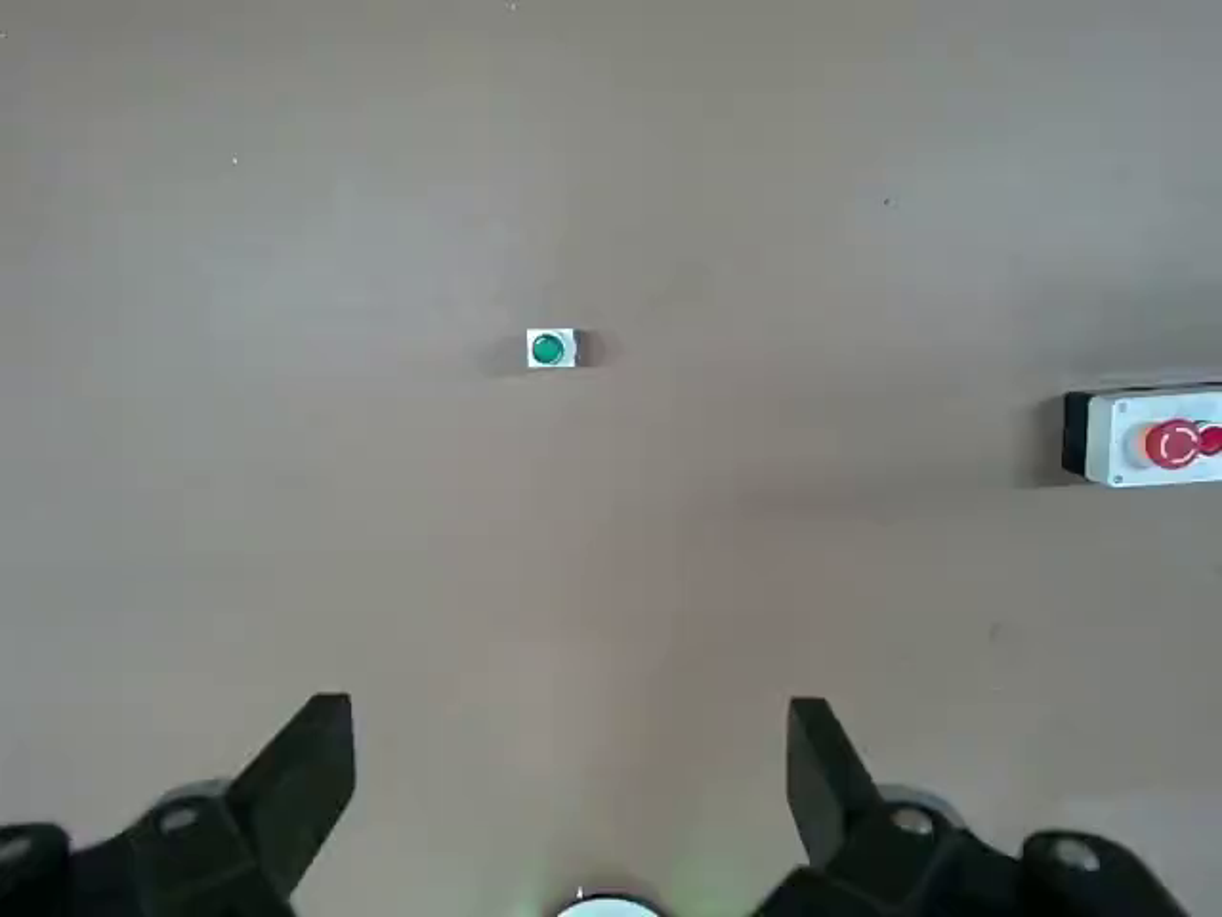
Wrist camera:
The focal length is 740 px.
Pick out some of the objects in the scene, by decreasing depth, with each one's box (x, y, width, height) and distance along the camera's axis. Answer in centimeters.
1. emergency stop button box: [1062, 384, 160, 103], 57.6 cm
2. white cube: [527, 329, 53, 40], 57.5 cm

